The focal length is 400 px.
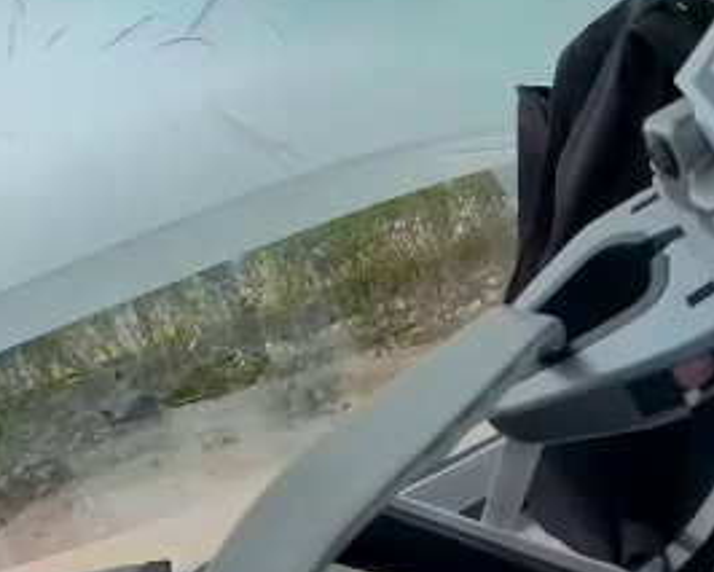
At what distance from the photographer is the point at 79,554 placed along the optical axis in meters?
0.303

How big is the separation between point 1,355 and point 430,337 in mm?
461

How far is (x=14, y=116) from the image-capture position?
0.861 feet

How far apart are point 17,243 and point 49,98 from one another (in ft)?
0.438

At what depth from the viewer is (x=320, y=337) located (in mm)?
424

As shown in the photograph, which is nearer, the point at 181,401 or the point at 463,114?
the point at 181,401

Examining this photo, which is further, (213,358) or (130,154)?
(213,358)

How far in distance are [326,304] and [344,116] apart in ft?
0.612

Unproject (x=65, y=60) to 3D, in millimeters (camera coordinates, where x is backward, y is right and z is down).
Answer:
(-282, -233, -215)

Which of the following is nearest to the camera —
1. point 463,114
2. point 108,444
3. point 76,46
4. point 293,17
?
point 76,46

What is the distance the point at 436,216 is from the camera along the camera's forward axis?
0.482m

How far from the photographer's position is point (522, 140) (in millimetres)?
417

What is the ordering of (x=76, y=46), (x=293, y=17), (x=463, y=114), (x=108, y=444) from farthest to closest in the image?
(x=463, y=114), (x=293, y=17), (x=108, y=444), (x=76, y=46)

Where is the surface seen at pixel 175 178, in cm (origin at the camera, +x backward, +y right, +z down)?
(-33.1, -15.1, -10.0)

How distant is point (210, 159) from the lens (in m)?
0.345

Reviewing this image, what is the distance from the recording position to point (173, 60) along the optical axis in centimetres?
32.7

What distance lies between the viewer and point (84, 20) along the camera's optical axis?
0.288 meters

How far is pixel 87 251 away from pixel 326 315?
24.2cm

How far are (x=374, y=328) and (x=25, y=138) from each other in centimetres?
39.1

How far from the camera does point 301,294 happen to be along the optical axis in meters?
0.411

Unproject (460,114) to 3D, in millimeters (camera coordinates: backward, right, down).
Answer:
(-470, 120, -189)

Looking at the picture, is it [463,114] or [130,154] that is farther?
[463,114]

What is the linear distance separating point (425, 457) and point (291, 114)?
358mm
